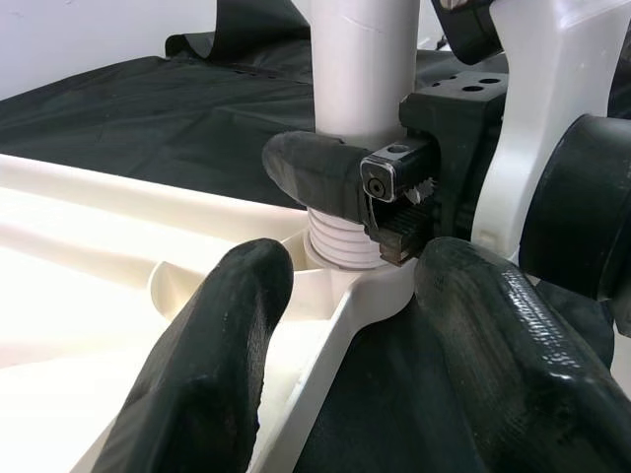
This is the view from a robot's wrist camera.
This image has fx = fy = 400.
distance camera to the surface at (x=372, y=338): 17.2 centimeters.
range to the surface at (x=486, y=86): 10.9 centimeters.
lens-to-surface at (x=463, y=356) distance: 7.1 centimeters.
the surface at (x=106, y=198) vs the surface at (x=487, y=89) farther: The surface at (x=106, y=198).
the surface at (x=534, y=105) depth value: 8.9 centimeters.
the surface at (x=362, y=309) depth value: 17.0 centimeters.
